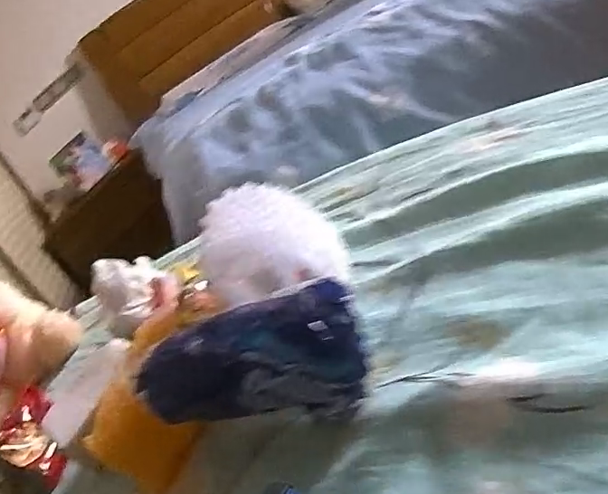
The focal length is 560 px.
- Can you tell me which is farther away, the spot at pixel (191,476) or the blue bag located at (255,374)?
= spot at pixel (191,476)
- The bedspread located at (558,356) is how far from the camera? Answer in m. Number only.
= 0.172
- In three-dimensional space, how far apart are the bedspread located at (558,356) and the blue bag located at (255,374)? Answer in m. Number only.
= 0.111
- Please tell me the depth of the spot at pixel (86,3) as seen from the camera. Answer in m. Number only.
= 2.280
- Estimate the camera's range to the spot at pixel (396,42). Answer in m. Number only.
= 0.638
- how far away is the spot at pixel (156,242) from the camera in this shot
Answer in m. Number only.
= 2.283
